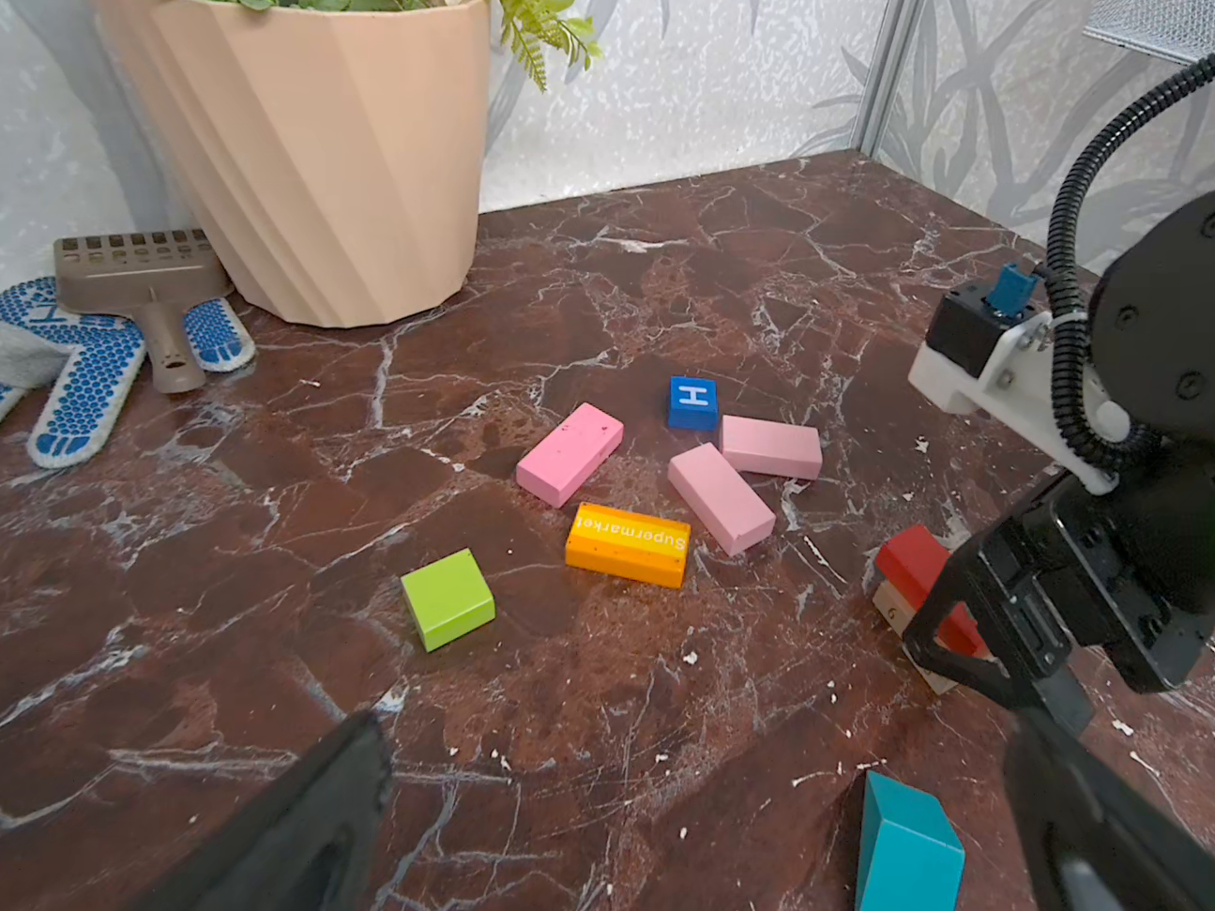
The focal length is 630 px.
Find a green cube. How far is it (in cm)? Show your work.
Location: (447, 590)
Opposite edges: (432, 564), (464, 635)
Size in the image = sqrt((464 - 432)^2 + (635 - 564)^2) = 78 px
Actual size: about 3.3 cm
Distance from the camera = focal length * actual size / size in the image = 630 * 3.3 / 78 = 26.7 cm
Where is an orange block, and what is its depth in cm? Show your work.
Location: (621, 543)
Opposite edges: (570, 533), (686, 557)
Size in the image = sqrt((686 - 570)^2 + (557 - 533)^2) = 118 px
Actual size: about 5.7 cm
Distance from the camera = focal length * actual size / size in the image = 630 * 5.7 / 118 = 30.4 cm
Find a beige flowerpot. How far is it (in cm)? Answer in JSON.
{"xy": [321, 117], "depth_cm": 32.1}
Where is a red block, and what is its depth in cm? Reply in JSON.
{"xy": [916, 555], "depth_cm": 30.9}
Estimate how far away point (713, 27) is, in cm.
67.7
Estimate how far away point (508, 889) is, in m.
0.21
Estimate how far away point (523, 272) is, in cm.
50.6
